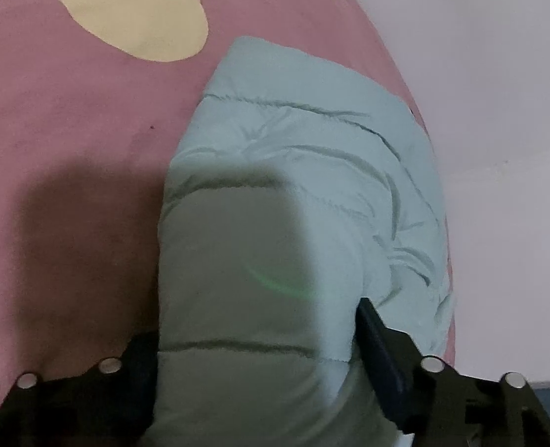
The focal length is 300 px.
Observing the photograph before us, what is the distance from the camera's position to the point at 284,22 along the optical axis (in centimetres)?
20.8

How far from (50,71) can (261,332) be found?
0.373ft

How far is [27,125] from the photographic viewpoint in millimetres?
69

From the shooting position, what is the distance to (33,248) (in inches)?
2.71

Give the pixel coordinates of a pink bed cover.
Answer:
[1, 133]

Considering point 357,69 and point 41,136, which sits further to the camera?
point 357,69

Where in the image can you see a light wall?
(545, 59)

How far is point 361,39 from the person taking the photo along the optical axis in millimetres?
379

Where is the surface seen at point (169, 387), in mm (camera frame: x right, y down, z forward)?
(-30, 46, 72)

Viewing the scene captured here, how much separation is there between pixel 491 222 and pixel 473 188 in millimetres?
140

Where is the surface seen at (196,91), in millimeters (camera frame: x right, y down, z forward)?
(-37, -63, 132)

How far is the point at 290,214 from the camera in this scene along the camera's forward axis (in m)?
0.096

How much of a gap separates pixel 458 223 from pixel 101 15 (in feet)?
3.221

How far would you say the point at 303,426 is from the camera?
0.229 ft

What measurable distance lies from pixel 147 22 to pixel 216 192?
96 millimetres

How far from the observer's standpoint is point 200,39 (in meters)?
0.138

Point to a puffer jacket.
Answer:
(298, 167)

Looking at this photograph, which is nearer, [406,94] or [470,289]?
[406,94]

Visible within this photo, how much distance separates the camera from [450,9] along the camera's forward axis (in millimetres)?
453

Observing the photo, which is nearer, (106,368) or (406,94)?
(106,368)
